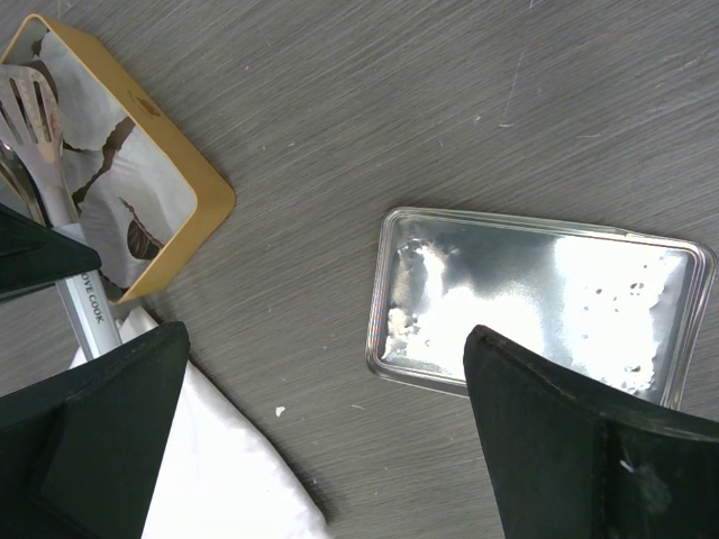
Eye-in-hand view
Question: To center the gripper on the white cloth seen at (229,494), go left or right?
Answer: left

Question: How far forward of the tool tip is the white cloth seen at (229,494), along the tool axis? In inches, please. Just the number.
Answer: 1.3

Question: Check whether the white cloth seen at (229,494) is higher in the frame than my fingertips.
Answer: no

